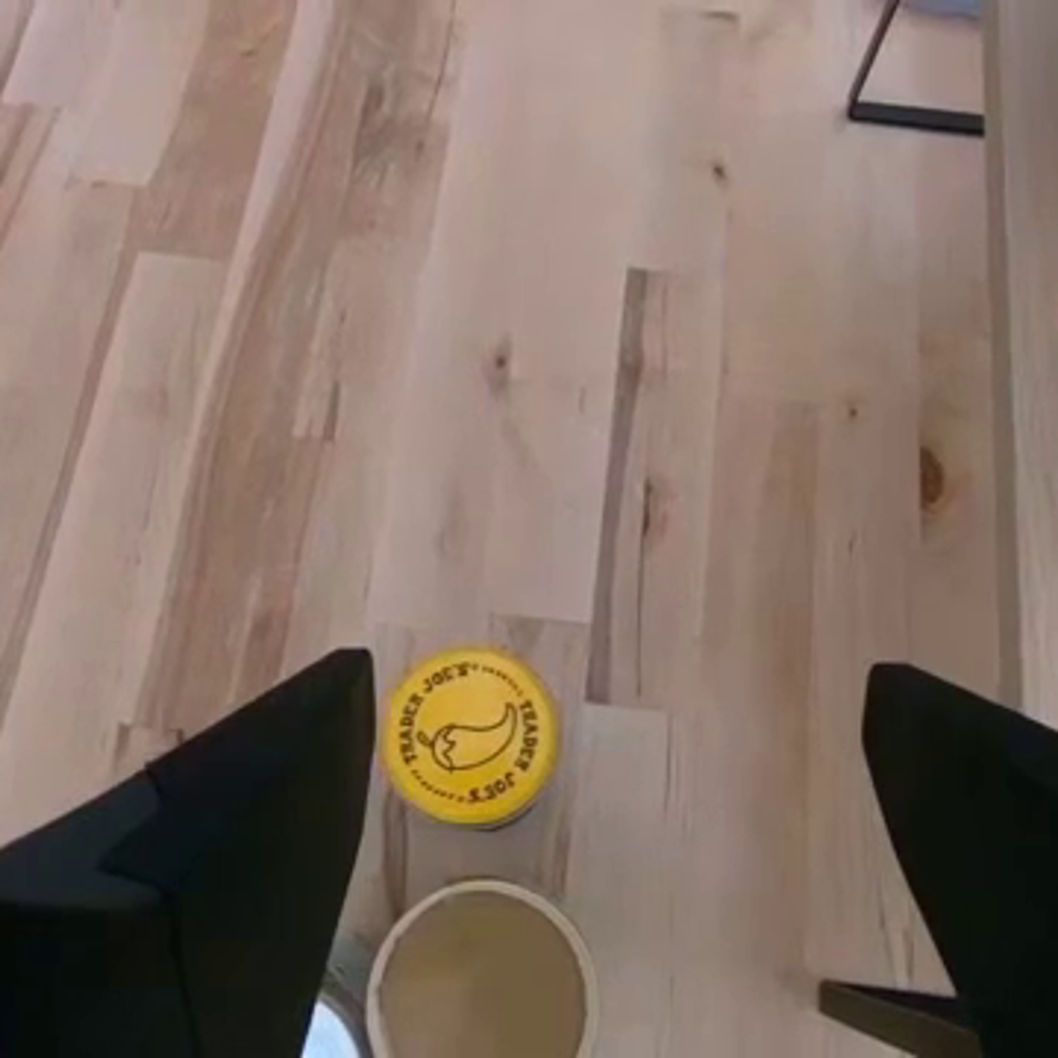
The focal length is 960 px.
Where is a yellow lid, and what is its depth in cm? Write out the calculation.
Position in the image: (468, 730)
Endpoints: (470, 650), (470, 824)
Span in the image = 824 − 650 = 174 px
Actual span ≈ 4.7 cm
Depth = focal length × actual span ÷ span in the image = 960 × 4.7 ÷ 174 = 25.9 cm
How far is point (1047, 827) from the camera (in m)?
0.075
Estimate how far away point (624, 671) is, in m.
0.375
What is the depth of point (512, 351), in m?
0.419
